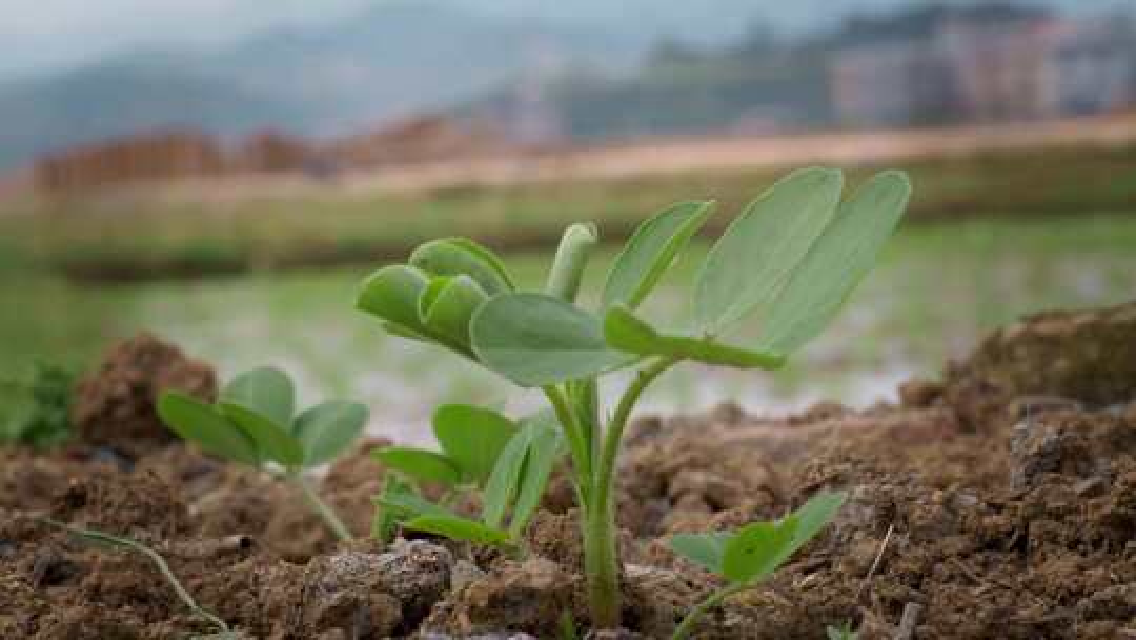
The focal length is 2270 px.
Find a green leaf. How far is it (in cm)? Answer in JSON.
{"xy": [678, 344], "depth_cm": 44.2}
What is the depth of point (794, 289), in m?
0.476
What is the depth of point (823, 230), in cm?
48.3
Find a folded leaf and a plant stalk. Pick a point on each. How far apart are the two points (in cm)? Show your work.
Folded leaf: at (836, 264), depth: about 47.1 cm
Plant stalk: at (604, 510), depth: about 49.5 cm
Offset in the image plane: about 7.1 cm
Depth offset = 49.5 - 47.1 = 2.4 cm
Straight-line distance = sqrt(offset in the image plane^2 + depth offset^2) = sqrt(7.1^2 + 2.4^2) = 7.5 cm
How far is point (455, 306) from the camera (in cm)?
47.2
